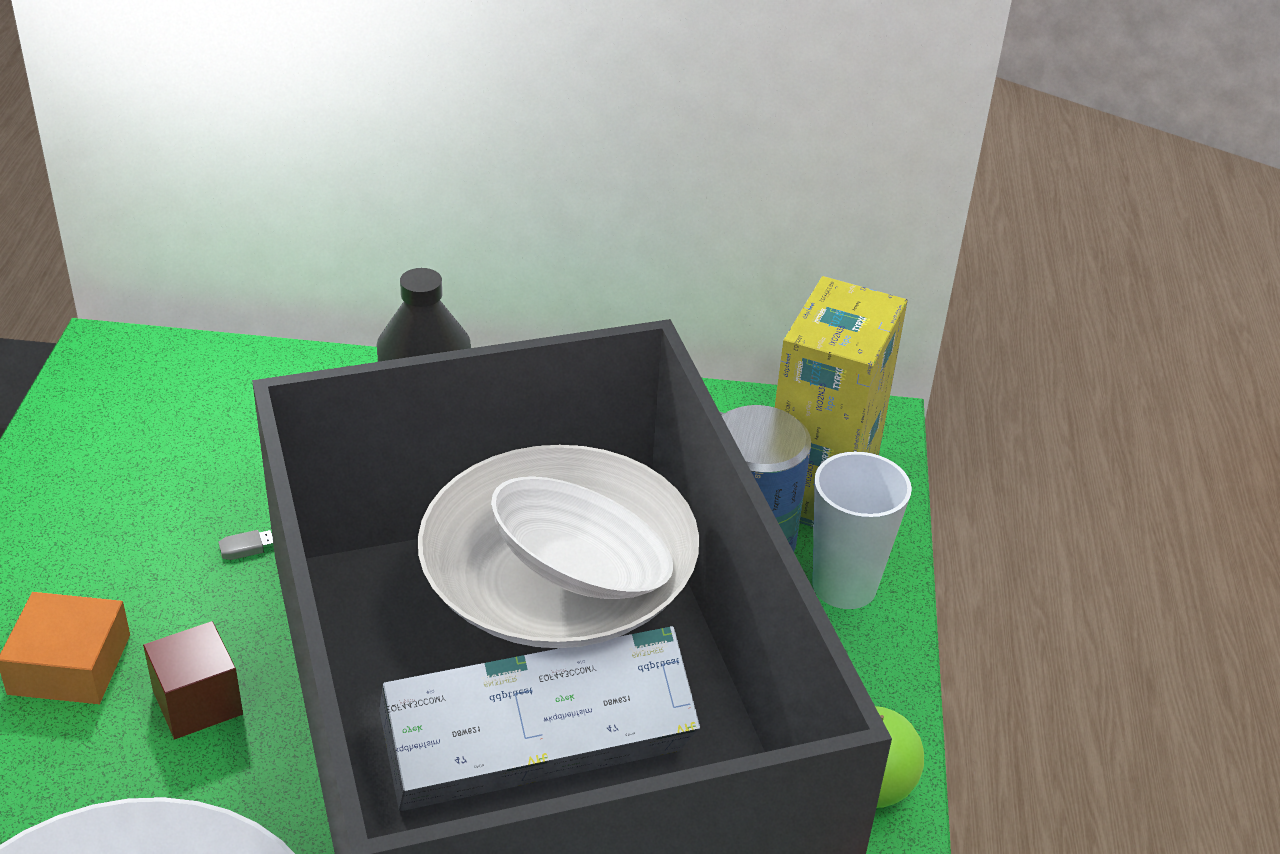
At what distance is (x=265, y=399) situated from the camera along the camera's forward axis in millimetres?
1128

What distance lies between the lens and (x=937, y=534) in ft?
8.678

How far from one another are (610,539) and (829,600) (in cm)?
18.5

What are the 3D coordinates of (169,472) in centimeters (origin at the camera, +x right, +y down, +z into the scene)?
(-37.0, 3.6, 131.9)

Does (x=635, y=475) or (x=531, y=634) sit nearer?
(x=531, y=634)

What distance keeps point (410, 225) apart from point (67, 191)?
11.54 inches

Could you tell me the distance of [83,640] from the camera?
1.134 meters

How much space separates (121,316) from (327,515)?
396 mm

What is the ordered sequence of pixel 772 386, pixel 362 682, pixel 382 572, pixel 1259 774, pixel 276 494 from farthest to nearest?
pixel 1259 774 → pixel 772 386 → pixel 382 572 → pixel 362 682 → pixel 276 494

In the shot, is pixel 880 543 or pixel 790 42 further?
pixel 790 42

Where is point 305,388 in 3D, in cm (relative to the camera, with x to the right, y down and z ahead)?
(-22.9, -2.6, 114.9)

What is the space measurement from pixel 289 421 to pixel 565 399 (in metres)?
0.199

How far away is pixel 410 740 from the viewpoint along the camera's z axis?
1.034 metres

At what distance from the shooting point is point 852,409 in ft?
4.006

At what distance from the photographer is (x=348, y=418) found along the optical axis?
1.177 metres

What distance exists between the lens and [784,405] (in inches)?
48.99

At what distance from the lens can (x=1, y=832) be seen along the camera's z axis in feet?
3.468
